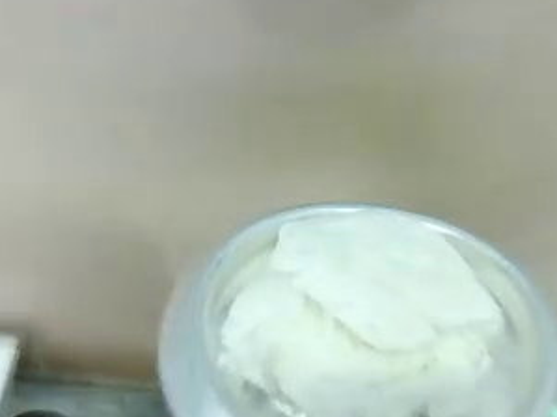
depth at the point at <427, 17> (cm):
22.0
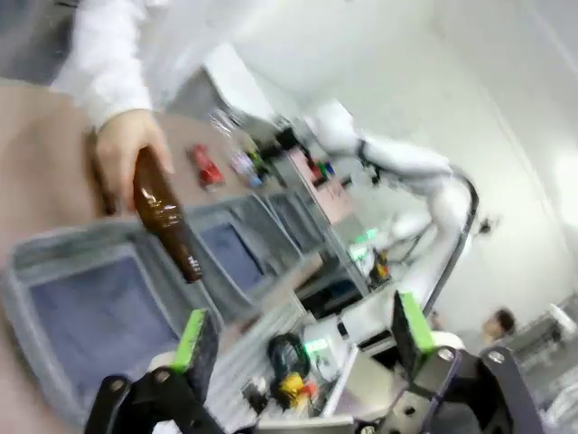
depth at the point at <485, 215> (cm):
307.9
